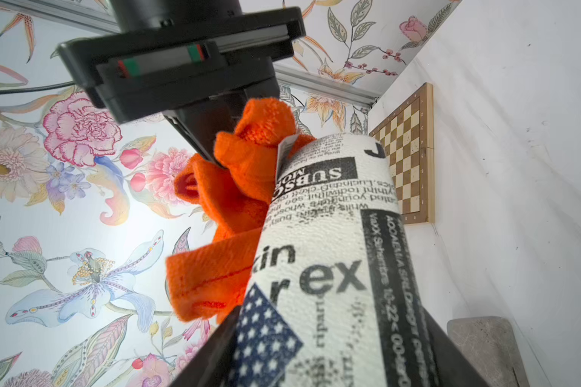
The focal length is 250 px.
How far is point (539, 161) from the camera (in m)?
0.270
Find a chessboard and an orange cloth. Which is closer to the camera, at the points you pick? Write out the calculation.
Chessboard: at (404, 133), depth: about 51.1 cm
Orange cloth: at (208, 273), depth: about 11.1 cm
Depths: 11.1 < 51.1
Closer: orange cloth
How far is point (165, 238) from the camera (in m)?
0.572
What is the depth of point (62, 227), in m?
0.519
